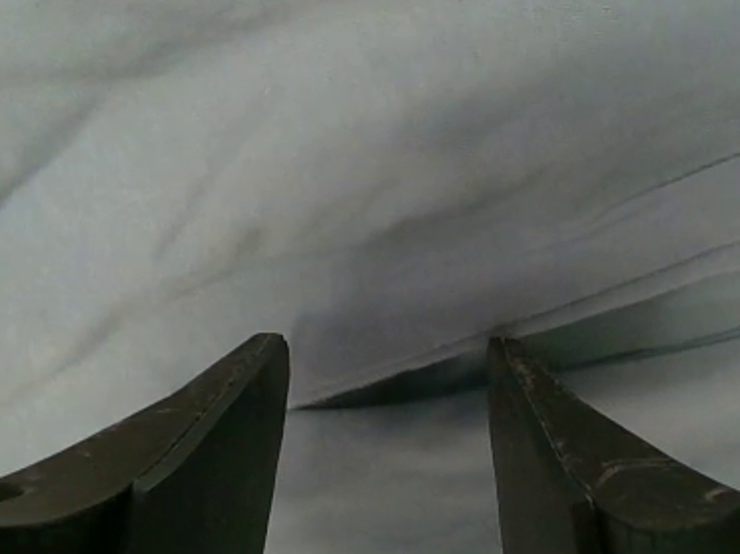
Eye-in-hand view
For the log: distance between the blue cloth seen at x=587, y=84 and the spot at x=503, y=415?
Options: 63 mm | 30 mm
63 mm
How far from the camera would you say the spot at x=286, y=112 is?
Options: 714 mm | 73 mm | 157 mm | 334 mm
157 mm
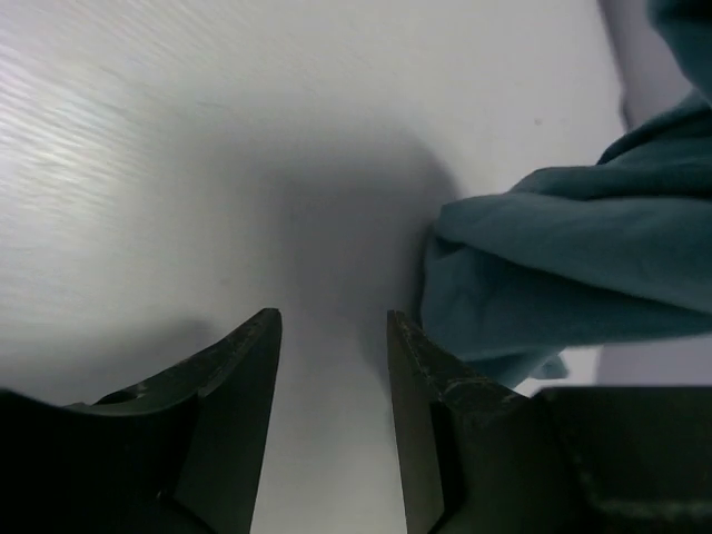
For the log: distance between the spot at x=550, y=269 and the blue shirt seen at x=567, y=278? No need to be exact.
9 mm
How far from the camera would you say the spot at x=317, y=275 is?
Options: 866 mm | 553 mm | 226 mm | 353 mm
226 mm
